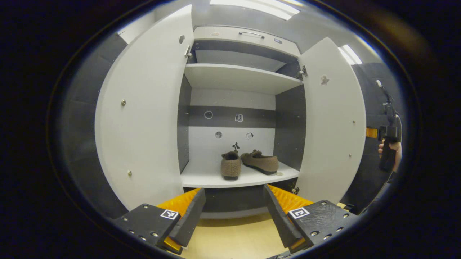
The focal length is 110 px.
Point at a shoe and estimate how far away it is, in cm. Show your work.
Position in the image: (231, 163)
Endpoints: (220, 164), (241, 164)
Apparent size = 241 − 220 = 21 px
Actual size ≈ 7.5 cm
Depth = focal length × actual size / apparent size = 110 × 7.5 / 21 = 39.3 cm
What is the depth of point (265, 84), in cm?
50.1
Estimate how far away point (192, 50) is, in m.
0.365
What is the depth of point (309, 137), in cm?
38.2
